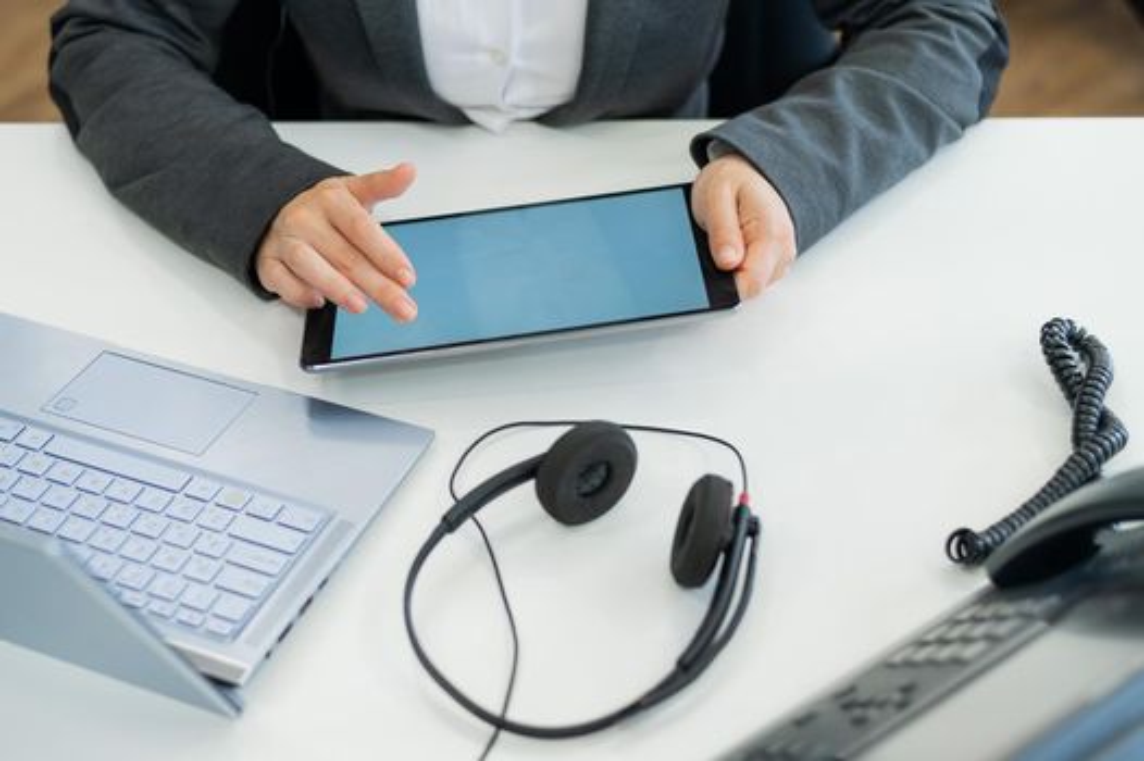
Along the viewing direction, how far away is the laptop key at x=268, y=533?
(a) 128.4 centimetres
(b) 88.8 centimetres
b
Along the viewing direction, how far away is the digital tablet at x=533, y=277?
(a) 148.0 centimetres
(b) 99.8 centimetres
b
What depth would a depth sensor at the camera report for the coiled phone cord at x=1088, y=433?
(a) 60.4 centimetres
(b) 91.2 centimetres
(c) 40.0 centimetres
b
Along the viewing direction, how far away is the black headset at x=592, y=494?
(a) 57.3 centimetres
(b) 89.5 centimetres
b
